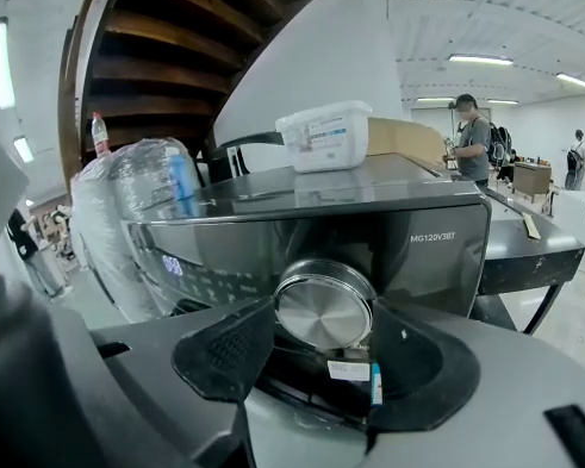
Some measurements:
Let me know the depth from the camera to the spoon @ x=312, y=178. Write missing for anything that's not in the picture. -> missing
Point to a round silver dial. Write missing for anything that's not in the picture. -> x=322, y=312
